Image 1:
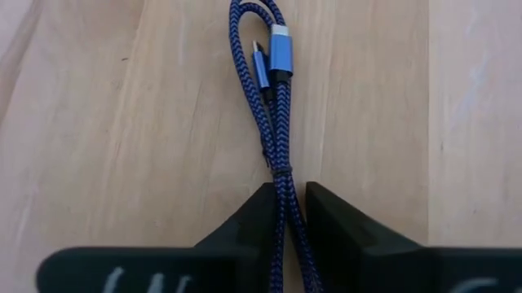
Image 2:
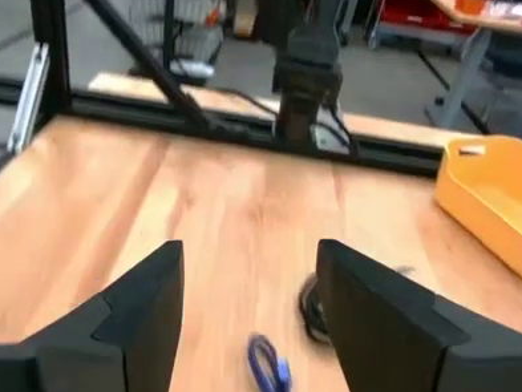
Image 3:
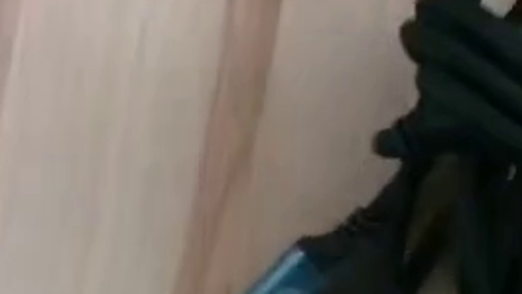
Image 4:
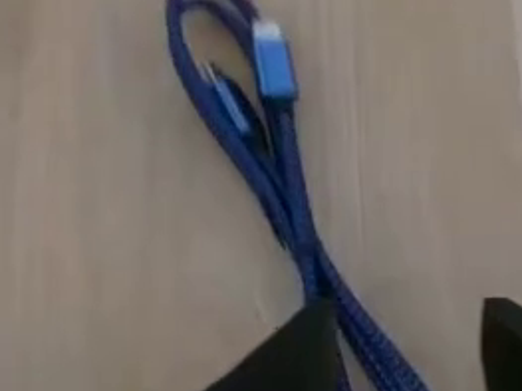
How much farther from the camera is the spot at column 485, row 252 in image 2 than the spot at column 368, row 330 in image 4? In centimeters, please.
37.4 cm

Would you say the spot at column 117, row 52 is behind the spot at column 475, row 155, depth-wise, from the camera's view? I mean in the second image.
Yep

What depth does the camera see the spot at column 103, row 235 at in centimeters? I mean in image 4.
16.8 cm

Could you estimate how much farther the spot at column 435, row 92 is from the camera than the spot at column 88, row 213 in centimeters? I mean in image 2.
294.8 cm

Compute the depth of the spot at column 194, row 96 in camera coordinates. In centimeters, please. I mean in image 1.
10.0 cm

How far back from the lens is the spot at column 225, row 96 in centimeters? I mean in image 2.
73.7 cm

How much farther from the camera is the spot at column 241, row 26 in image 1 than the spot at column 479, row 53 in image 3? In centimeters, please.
2.9 cm

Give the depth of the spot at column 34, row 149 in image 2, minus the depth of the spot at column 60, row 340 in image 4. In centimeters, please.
36.3 cm

